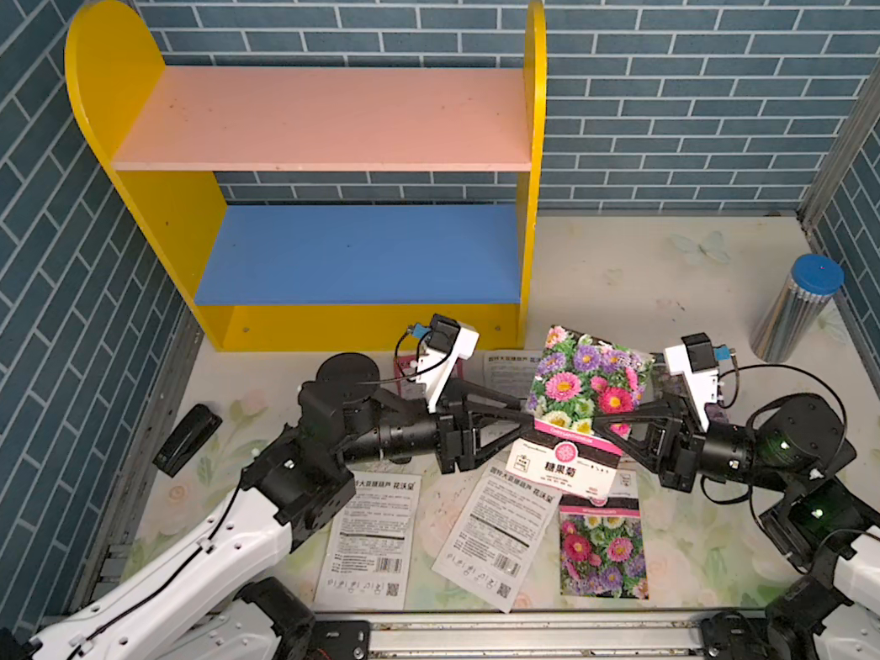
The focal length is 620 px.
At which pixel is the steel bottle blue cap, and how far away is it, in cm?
(800, 299), 90.1 cm
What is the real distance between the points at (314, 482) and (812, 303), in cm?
72.4
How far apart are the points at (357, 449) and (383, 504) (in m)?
0.310
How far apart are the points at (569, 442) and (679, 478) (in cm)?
11.7
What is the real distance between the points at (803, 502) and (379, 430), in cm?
42.1
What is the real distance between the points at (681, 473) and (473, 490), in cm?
37.0
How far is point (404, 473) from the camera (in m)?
0.901
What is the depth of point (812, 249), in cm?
125.5
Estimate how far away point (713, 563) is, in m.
0.826
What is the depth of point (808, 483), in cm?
56.7
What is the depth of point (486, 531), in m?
0.846
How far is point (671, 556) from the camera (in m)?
0.833
